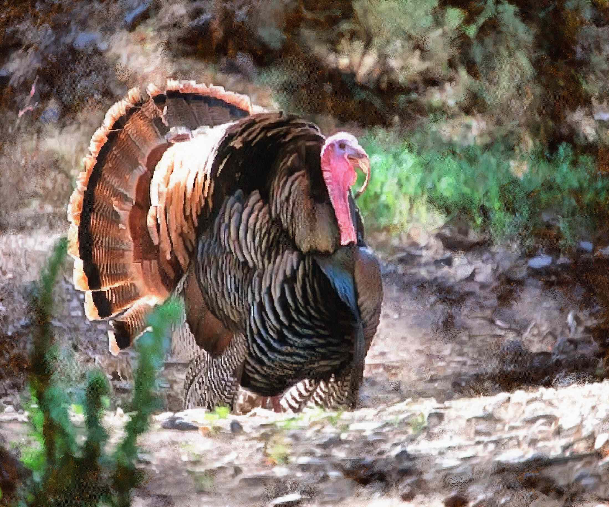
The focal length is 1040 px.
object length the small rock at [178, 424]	0.08 metres.
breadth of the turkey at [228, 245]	0.75 metres.
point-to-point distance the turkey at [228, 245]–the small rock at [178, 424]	0.44 metres.
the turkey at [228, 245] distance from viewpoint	2.46 metres.
